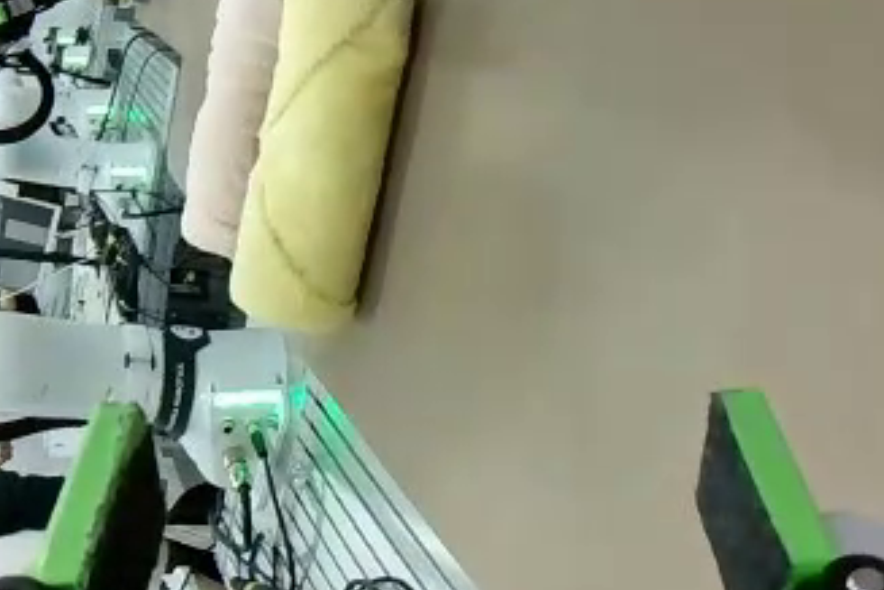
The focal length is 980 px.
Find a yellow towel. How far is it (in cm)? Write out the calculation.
Location: (347, 25)
Edges: (262, 129), (384, 152)
Size in the image = sqrt((384 - 262)^2 + (152 - 129)^2) = 124 px
True size ≈ 7.5 cm
Distance = focal length * true size / size in the image = 980 * 7.5 / 124 = 59.3 cm
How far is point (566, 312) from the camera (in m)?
0.41
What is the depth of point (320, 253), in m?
0.57
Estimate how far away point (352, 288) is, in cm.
59.2
